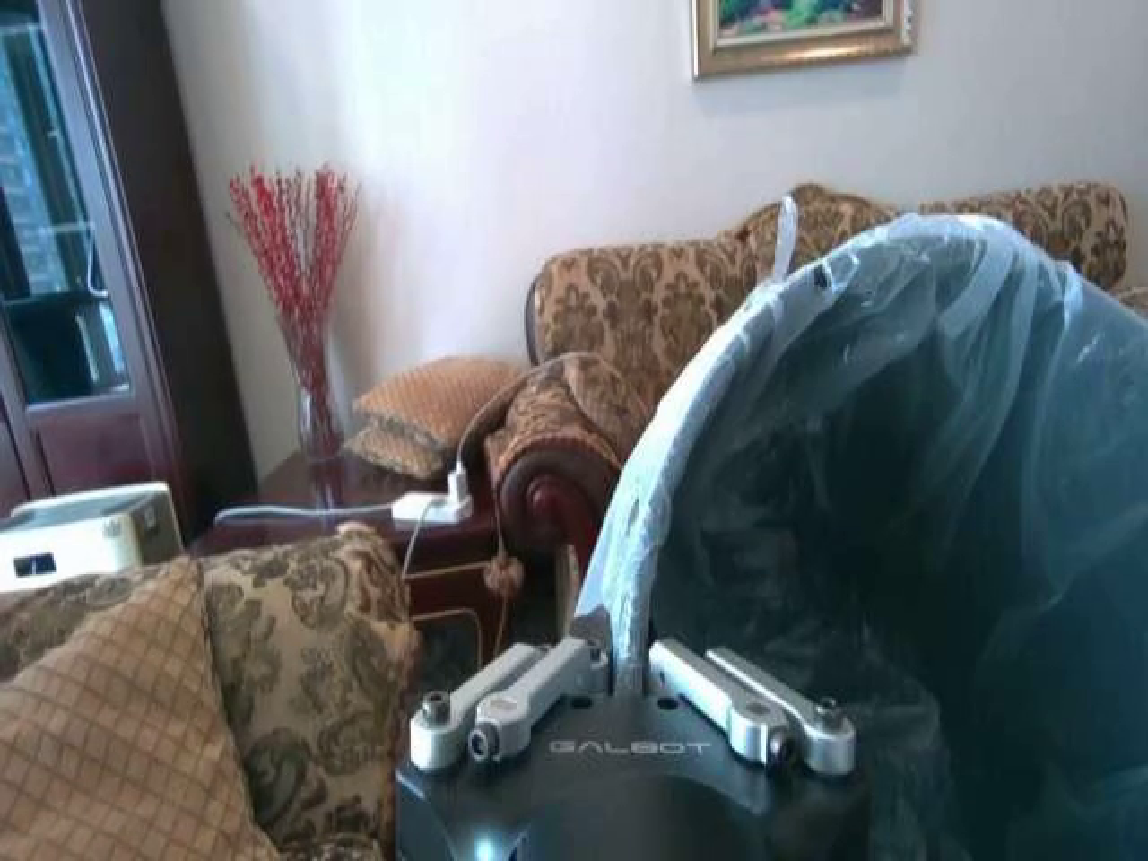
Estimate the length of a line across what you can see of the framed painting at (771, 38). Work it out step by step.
Actual size ≈ 78.8 cm
Edges: (695, 38), (912, 38)
Size in the image = 912 - 695 = 217 px
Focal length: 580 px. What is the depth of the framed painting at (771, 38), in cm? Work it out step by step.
Depth = focal length * actual size / size in the image = 580 * 78.8 / 217 = 210.6 cm
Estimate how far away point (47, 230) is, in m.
1.677
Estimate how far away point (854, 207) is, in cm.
194.4
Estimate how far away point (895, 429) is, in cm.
24.8
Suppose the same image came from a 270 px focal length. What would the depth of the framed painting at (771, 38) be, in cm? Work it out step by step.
Depth = focal length * actual size / size in the image = 270 * 78.8 / 217 = 98.0 cm
